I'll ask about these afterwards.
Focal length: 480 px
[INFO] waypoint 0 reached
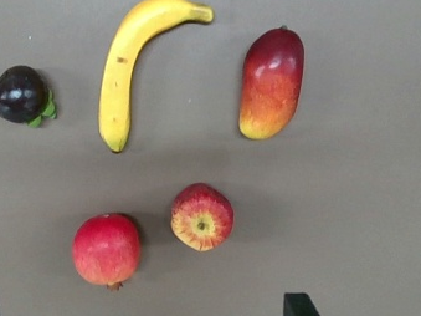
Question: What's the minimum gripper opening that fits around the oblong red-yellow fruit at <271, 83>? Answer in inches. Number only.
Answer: 2.4

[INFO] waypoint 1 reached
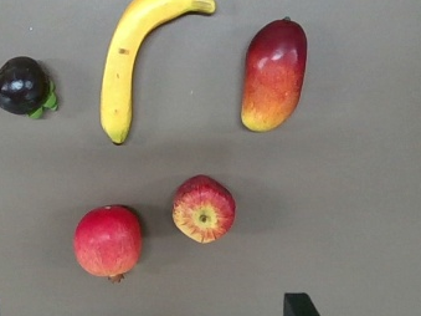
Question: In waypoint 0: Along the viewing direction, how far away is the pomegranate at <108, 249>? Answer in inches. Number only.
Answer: 20.5

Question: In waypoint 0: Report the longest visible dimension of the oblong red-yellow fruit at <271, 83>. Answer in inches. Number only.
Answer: 4.5

